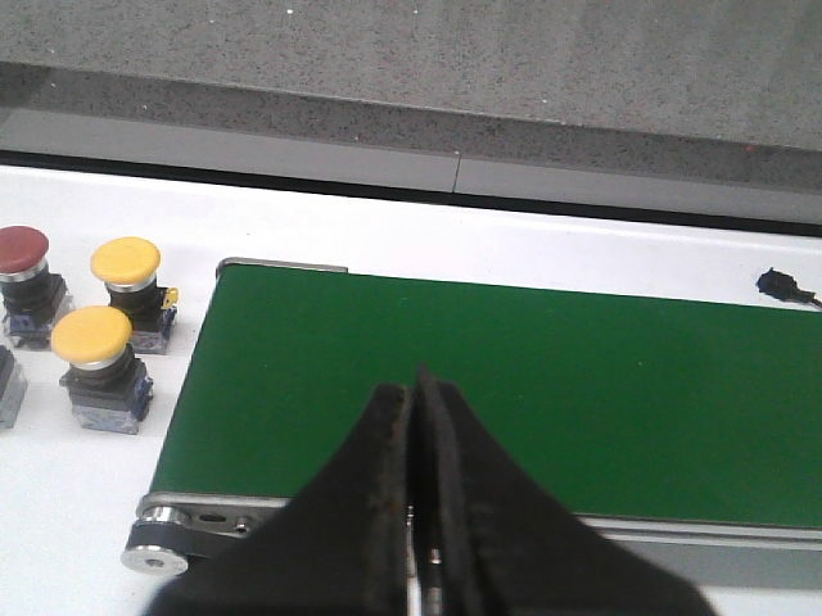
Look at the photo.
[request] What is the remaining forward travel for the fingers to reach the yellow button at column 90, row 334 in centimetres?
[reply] 20.5
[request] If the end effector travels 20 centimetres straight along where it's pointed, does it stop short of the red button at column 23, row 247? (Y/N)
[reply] Y.
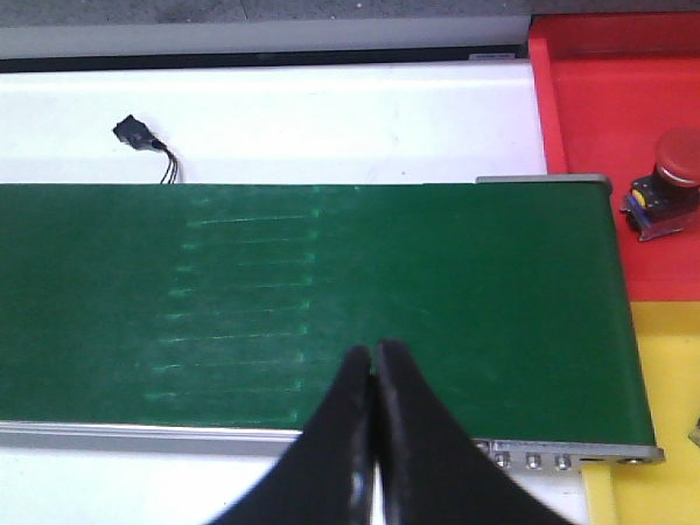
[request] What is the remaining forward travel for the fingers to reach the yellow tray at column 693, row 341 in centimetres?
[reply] 19.8
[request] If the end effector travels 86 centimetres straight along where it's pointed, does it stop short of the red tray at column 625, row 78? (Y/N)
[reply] N.
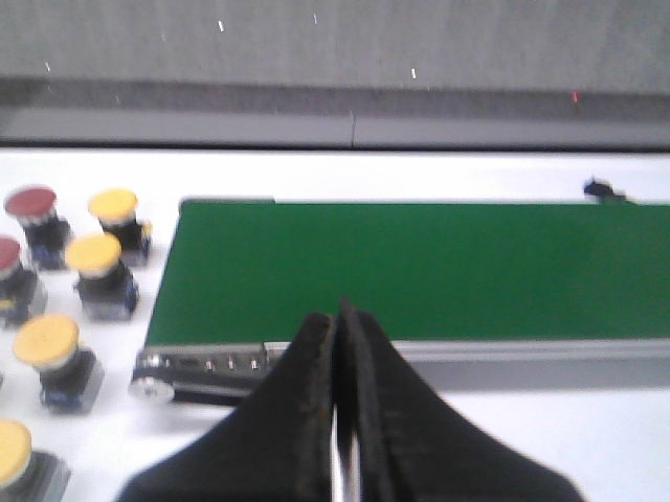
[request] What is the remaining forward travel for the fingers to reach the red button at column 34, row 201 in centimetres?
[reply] 30.5
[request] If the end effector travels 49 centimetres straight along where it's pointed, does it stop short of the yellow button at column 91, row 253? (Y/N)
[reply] N.
